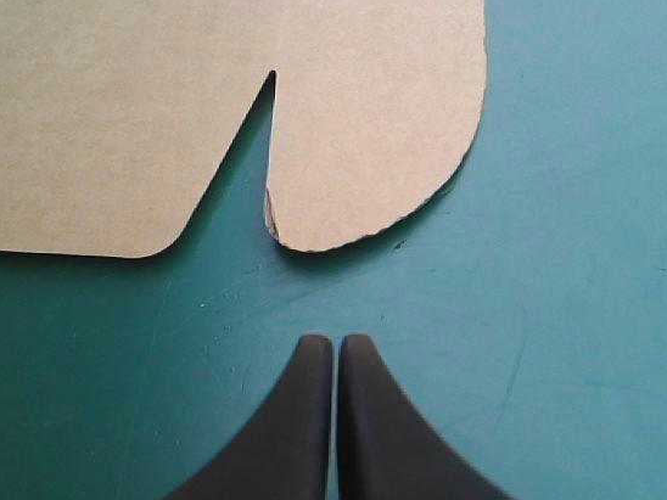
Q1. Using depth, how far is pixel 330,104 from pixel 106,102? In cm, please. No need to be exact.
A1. 9 centimeters

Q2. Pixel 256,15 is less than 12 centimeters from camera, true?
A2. Nope

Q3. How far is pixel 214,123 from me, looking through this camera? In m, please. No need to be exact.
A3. 0.24 meters

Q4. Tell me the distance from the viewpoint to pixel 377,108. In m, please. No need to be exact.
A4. 0.23 meters

